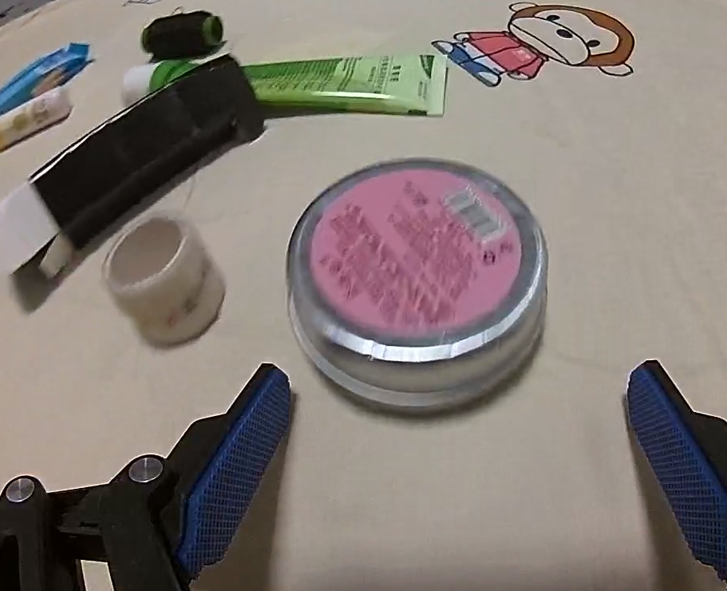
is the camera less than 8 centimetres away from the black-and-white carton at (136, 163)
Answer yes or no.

No.

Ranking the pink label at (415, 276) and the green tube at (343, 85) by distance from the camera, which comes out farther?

The green tube.

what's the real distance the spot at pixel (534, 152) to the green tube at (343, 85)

8.8 centimetres.

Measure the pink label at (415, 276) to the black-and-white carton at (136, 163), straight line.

12.7 centimetres.

